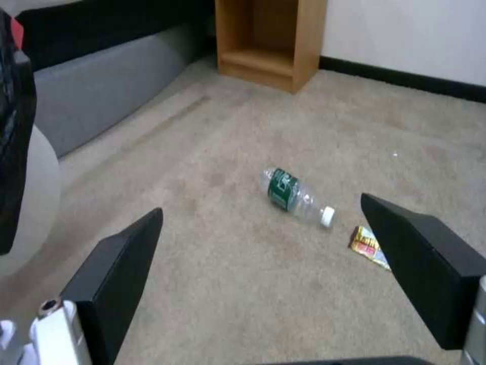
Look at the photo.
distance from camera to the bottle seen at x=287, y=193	21.8 in.
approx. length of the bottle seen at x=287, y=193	7.1 in.
